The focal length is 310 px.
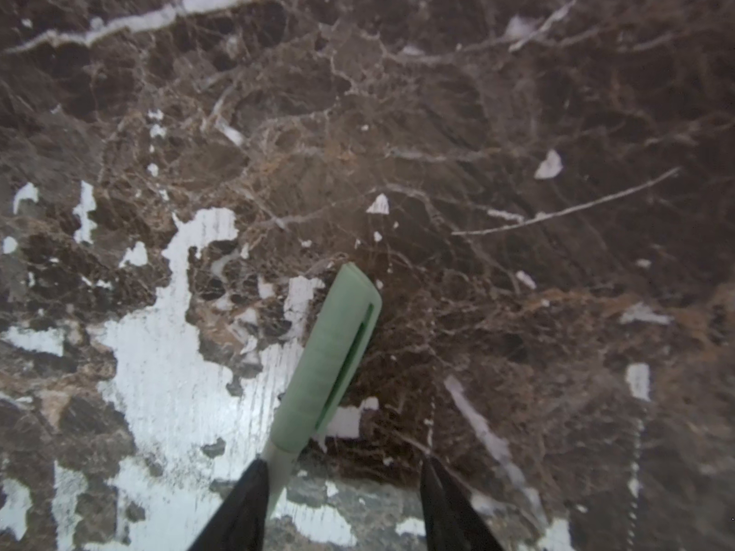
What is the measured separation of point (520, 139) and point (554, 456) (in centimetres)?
9.6

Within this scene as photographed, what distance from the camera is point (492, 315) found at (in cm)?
10.3

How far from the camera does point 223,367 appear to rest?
10.7 centimetres

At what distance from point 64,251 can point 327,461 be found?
0.119 metres

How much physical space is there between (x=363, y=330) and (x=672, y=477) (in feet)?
0.352

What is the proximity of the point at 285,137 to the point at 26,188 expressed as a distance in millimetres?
98

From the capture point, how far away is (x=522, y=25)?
9.6cm

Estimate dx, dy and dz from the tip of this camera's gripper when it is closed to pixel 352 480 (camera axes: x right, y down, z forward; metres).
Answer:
(0.003, 0.017, 0.015)

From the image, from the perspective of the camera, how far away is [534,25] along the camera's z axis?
9.6cm

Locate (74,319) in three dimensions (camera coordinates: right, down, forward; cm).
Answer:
(-10.9, 1.5, 10.6)

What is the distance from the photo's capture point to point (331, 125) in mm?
100

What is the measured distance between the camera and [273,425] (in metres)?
0.099

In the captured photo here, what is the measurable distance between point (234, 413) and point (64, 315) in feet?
0.239

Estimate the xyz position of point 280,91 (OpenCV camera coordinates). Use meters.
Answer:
(-0.029, -0.056, 0.099)

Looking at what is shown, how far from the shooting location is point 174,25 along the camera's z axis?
0.098 metres

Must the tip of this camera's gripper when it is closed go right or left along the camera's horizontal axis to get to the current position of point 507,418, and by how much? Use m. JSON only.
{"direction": "right", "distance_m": 0.054}

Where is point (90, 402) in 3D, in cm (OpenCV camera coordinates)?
(-10.5, 4.5, 10.9)

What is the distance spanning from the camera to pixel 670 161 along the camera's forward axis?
0.099 metres

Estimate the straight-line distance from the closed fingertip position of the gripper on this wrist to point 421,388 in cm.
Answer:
3.2

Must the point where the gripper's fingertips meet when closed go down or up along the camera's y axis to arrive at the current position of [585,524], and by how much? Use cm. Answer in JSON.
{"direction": "down", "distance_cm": 2.6}

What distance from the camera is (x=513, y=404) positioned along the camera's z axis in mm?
105

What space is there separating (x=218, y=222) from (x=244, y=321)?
33 mm
